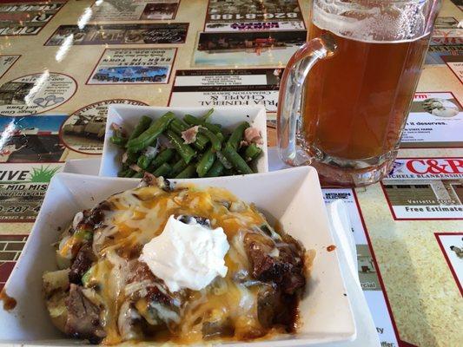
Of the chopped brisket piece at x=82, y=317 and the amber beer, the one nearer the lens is the chopped brisket piece.
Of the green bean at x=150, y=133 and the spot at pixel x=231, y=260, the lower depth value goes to the spot at pixel x=231, y=260.
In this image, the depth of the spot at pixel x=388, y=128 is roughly 44.7 centimetres.
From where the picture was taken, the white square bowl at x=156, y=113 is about 47.1 centimetres away.
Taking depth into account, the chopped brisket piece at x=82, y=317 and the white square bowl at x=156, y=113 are 18.0 centimetres apart.
